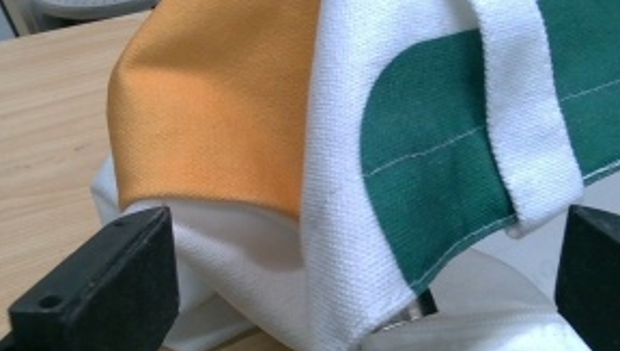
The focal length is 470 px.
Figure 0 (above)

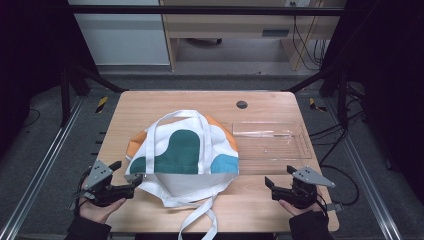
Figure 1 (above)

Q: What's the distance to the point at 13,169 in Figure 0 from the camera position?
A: 12.3 inches
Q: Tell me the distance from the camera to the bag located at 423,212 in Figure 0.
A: 3.5 inches
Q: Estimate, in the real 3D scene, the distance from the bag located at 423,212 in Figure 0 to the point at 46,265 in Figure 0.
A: 9.2 inches
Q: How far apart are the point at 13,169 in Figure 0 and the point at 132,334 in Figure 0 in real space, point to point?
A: 11.3 inches
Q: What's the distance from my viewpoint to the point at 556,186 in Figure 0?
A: 3.6 inches
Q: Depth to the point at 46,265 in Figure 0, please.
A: 9.9 inches
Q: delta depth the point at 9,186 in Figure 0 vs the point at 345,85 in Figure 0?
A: 8.1 inches
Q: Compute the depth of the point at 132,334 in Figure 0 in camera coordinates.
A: 3.1 inches
